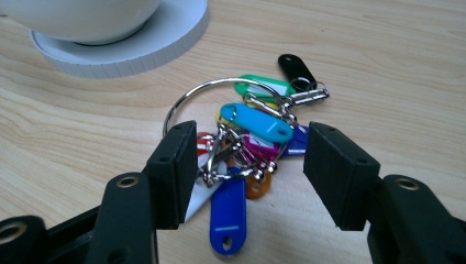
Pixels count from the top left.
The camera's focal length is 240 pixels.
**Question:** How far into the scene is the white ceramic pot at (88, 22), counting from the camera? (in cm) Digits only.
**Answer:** 16.1

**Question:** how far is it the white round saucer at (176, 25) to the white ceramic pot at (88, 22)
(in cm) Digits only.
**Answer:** 7.4

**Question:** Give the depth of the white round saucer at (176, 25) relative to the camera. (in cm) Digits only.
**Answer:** 21.4

